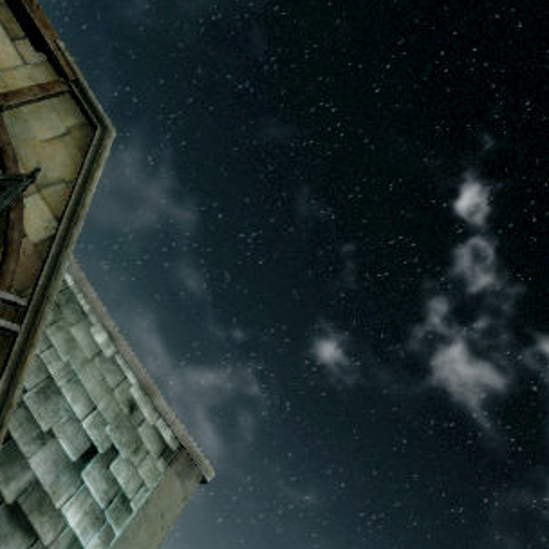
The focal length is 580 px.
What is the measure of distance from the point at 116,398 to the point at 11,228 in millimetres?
3934

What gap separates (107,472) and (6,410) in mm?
2837

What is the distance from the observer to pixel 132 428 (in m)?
10.5

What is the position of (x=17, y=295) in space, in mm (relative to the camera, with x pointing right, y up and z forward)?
(-3813, -293, 7835)

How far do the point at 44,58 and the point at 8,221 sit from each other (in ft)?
11.3

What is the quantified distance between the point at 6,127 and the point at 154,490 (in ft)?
22.1

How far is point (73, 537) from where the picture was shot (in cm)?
838

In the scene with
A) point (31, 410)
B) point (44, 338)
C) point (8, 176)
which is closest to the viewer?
point (8, 176)

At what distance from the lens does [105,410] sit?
10.1m

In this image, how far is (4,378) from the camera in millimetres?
7418

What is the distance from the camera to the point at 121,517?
938 centimetres

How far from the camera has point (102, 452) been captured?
9.62m

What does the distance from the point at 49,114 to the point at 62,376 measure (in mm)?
4526

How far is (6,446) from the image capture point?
804cm

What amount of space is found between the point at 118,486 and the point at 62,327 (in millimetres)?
2921

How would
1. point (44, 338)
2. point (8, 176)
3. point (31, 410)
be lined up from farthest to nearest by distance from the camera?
point (44, 338) → point (31, 410) → point (8, 176)

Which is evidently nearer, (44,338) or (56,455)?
(56,455)

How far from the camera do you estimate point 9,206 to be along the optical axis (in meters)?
8.22

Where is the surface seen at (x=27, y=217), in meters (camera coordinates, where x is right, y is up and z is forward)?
(-4.00, 0.89, 8.54)

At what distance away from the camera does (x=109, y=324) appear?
11.2 m

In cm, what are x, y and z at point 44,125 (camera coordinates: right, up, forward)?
(-408, 254, 927)

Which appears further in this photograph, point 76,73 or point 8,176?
point 76,73
